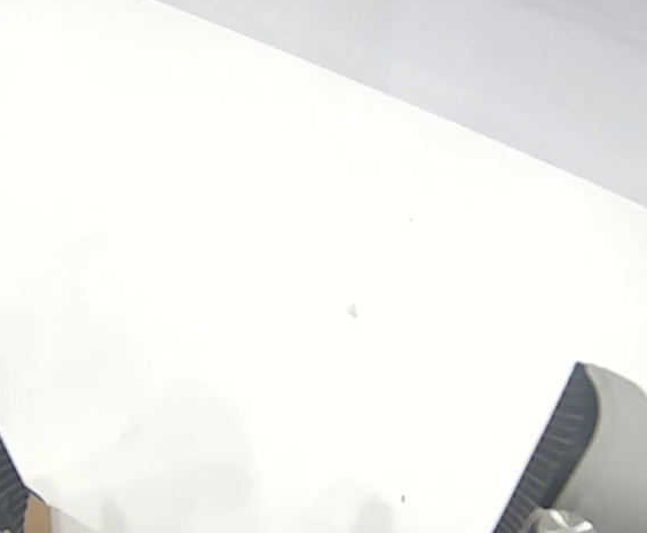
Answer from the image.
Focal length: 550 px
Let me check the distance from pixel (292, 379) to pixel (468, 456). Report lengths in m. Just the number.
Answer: 0.093
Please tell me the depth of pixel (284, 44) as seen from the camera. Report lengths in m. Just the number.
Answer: 1.708
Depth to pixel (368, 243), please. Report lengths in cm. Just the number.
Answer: 34.4
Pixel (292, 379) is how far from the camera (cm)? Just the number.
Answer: 27.8
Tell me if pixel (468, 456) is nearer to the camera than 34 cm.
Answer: Yes
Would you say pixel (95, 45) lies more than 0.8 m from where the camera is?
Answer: No
